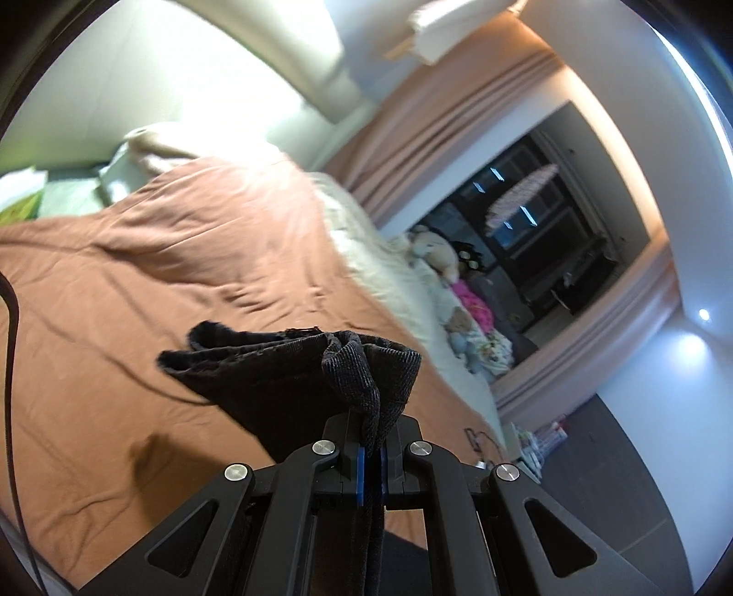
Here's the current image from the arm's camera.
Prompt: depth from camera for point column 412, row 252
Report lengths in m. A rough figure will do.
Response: About 1.61 m

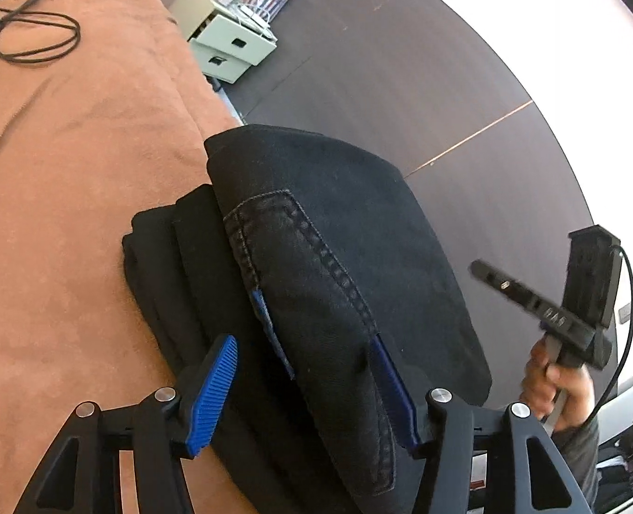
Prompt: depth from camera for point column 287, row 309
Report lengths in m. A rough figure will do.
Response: About 0.12 m

